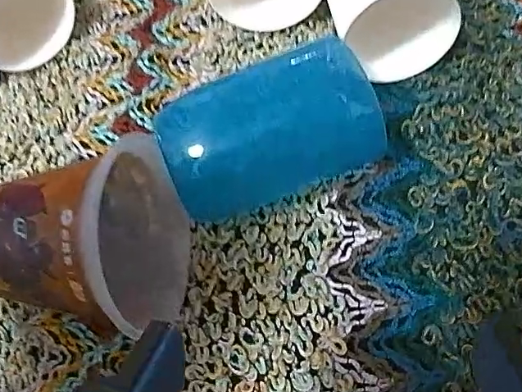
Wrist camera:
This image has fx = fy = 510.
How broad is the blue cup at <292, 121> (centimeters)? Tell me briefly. Looks like 6.1 centimetres.
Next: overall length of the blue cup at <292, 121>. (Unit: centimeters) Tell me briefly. 9.7 centimetres, roughly.
